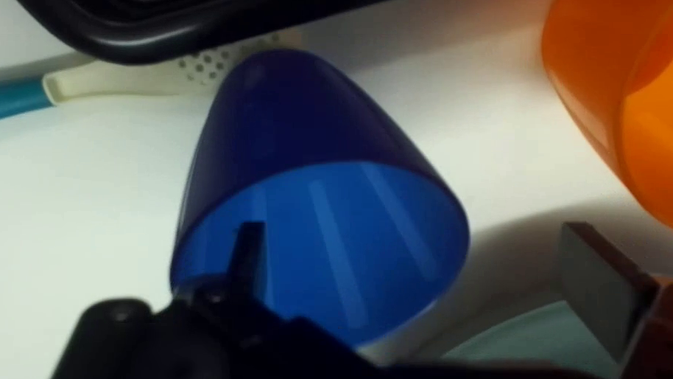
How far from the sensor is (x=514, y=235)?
0.237m

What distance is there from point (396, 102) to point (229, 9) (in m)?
0.076

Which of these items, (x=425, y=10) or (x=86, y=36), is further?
(x=425, y=10)

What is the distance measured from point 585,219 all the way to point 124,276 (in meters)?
0.200

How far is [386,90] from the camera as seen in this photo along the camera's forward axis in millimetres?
203

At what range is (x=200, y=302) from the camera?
0.369 ft

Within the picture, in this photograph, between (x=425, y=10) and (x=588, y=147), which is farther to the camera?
(x=588, y=147)

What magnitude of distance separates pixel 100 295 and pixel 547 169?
19.9 cm

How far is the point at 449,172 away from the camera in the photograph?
22.1cm

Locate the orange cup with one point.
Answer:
[604,44]

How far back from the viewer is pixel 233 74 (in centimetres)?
17.9

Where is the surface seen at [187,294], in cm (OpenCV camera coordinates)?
(-3.2, 2.3, 11.6)

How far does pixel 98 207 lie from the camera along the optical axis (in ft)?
0.717

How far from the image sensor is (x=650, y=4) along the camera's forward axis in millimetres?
129

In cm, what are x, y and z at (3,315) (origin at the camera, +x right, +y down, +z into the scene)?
(-15.2, 5.7, 24.0)

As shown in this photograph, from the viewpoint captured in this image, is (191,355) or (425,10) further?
(425,10)

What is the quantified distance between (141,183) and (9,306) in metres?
0.091

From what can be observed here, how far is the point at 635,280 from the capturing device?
0.131m
